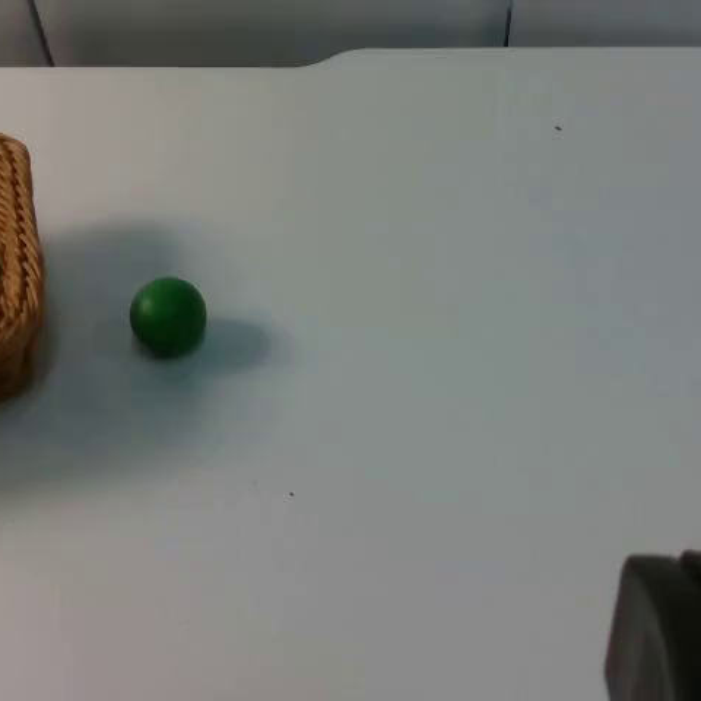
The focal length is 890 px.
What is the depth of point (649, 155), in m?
0.646
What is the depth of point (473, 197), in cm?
62.1
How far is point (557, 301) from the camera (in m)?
0.551
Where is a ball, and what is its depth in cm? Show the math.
Pixel: (168, 307)
Edge pixels: (168, 278), (168, 357)
Size in pixels = 357 - 278 = 79 px
True size ≈ 4.6 cm
Depth = focal length * true size / size in pixels = 890 * 4.6 / 79 = 51.8 cm
